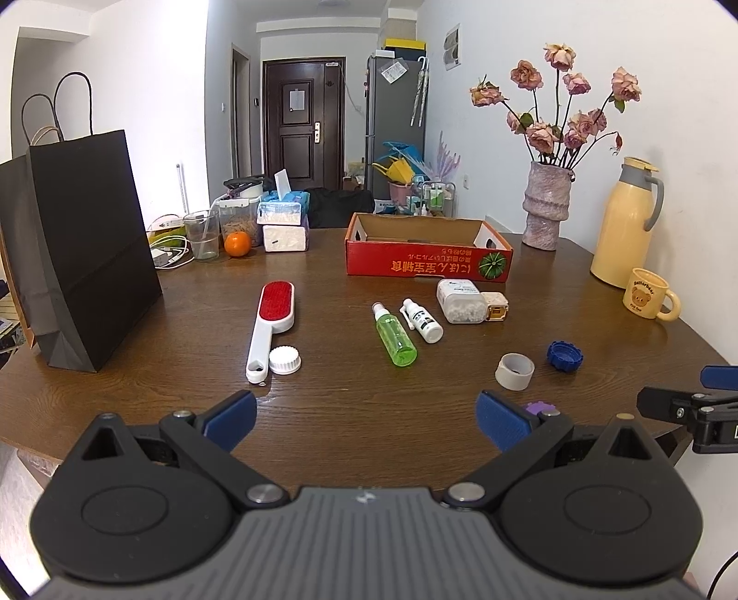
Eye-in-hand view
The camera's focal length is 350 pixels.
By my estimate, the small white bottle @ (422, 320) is 48 cm from the camera.
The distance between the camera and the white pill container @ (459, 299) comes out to 51 cm.
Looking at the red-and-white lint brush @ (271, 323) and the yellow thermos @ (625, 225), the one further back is the yellow thermos.
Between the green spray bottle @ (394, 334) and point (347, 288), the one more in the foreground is the green spray bottle @ (394, 334).
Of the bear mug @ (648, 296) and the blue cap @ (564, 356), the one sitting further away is the bear mug.
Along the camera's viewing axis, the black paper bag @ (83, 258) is 36 cm out.
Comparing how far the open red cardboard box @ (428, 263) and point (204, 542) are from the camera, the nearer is point (204, 542).
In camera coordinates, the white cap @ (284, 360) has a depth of 41 cm.
